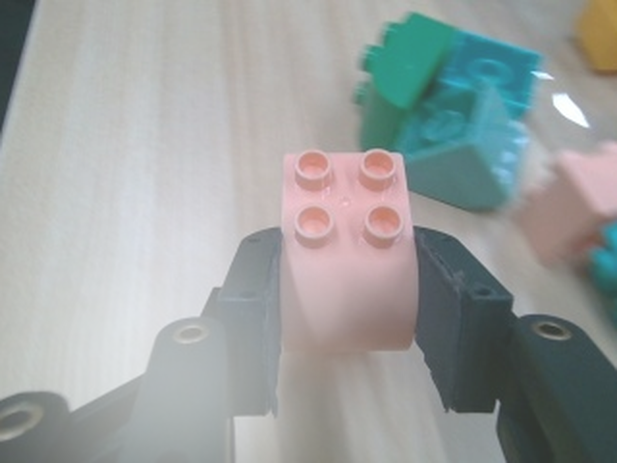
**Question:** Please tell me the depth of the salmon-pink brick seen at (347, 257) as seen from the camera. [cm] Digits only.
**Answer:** 9

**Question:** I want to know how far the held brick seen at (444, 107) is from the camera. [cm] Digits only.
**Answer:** 15

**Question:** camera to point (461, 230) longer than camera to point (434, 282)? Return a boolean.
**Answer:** true

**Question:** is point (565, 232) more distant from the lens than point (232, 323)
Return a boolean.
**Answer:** true

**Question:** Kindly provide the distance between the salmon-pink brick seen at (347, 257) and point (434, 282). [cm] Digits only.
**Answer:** 2

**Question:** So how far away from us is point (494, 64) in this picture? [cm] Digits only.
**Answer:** 15

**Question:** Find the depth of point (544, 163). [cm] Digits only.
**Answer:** 16

